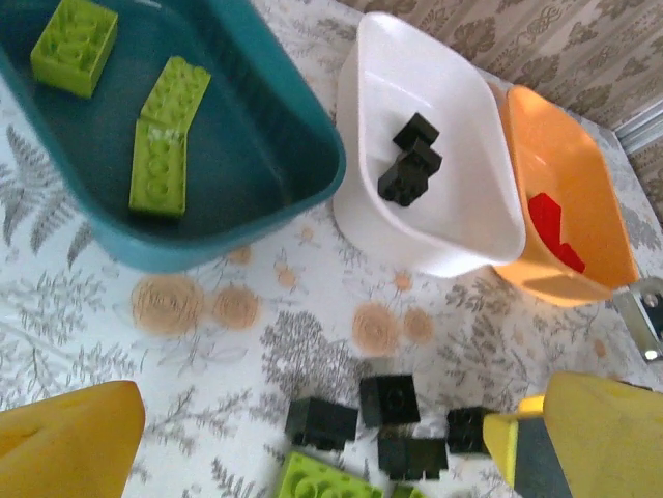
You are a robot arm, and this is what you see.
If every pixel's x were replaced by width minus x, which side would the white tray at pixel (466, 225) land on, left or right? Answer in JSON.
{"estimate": "left"}
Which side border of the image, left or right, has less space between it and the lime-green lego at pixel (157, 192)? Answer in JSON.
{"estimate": "left"}
